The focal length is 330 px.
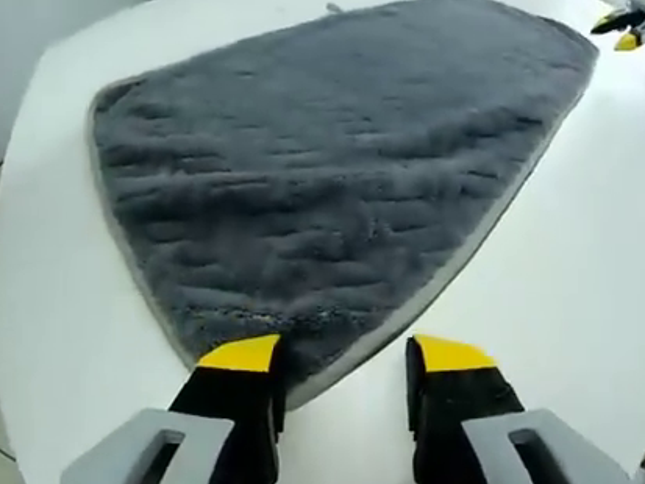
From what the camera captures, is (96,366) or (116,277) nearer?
(96,366)

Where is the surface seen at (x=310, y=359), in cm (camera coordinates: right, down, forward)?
(-0.5, 4.6, 12.5)

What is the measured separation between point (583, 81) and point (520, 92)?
0.143m

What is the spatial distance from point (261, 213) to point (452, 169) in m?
0.110

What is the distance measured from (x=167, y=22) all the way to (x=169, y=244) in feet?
1.715

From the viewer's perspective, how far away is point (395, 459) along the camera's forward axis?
0.101 metres

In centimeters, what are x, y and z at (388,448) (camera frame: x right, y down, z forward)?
(2.2, 7.8, 10.4)

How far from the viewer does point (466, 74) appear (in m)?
0.251

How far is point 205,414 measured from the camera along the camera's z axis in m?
0.075

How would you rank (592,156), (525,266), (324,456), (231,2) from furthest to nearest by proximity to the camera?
1. (231,2)
2. (592,156)
3. (525,266)
4. (324,456)

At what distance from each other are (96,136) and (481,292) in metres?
0.294

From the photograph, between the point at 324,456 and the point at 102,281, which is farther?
the point at 102,281

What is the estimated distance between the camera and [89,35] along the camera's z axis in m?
0.520

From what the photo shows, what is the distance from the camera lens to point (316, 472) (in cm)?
10.0

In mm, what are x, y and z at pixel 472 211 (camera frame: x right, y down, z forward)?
(79, -15, 163)

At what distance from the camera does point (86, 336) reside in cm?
13.2

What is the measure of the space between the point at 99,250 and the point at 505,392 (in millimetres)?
204

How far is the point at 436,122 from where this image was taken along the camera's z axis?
0.666 ft

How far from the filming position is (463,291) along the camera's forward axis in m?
0.140

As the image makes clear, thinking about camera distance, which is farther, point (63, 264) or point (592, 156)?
point (592, 156)

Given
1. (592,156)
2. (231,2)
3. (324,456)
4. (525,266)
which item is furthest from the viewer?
(231,2)

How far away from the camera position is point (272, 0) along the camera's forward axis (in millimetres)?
468

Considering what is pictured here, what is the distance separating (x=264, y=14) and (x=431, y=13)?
0.249 m
